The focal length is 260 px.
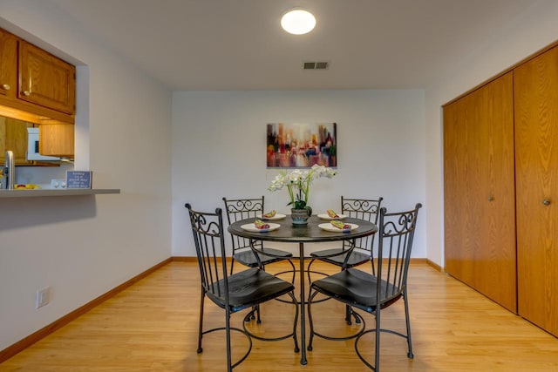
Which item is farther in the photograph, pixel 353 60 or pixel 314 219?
pixel 353 60

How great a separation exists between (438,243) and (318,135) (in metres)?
1.99

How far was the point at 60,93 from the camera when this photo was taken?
2004 millimetres

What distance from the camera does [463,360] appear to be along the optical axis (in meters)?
1.57

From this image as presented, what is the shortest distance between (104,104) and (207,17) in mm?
1234

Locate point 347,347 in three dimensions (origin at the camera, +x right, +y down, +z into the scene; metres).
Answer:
(0.45, 1.06, 1.69)

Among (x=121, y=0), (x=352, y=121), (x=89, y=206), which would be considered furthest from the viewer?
(x=352, y=121)

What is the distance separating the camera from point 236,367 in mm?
1519

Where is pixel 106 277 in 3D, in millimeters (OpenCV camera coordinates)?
(-1576, 838, 2363)

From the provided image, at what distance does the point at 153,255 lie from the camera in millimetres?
3105

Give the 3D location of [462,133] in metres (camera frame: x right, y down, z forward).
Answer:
(1.93, -0.55, 2.72)

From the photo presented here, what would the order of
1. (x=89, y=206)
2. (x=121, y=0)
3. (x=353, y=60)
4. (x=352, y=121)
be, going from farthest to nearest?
(x=352, y=121) > (x=353, y=60) > (x=89, y=206) > (x=121, y=0)

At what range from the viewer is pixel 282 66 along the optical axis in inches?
109

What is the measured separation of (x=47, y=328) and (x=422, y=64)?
4002mm

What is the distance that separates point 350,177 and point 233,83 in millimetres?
1948

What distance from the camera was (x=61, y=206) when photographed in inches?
75.5

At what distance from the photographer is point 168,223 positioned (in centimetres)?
348

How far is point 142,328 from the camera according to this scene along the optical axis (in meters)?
1.92

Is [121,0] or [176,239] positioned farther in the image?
[176,239]

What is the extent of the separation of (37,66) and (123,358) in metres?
2.06

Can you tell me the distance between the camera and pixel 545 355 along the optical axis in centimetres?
159

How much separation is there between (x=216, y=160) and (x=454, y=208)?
294 cm

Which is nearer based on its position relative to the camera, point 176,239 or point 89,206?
point 89,206
